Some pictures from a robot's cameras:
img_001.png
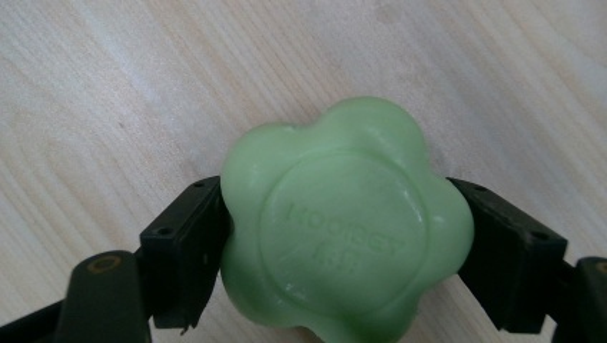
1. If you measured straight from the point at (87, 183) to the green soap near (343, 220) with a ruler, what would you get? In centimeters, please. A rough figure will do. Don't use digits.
nine centimetres
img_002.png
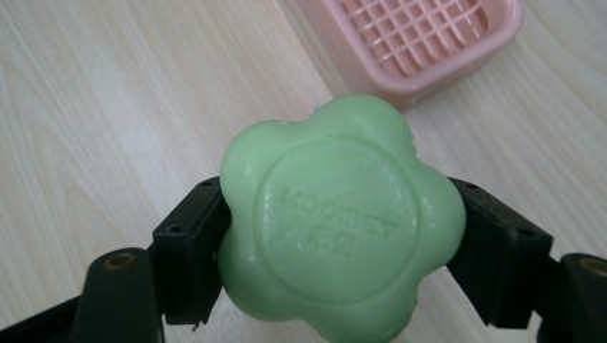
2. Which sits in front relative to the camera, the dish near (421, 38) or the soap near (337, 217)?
the soap
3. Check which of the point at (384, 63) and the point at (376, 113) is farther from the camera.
the point at (384, 63)
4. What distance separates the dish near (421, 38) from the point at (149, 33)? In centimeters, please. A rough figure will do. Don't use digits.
sixteen centimetres
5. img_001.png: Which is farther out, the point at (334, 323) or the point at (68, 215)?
the point at (68, 215)
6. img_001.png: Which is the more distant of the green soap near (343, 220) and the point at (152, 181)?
the point at (152, 181)
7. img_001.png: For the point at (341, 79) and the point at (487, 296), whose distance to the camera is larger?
the point at (341, 79)
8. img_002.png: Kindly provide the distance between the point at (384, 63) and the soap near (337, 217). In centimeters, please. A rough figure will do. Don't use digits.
twelve centimetres
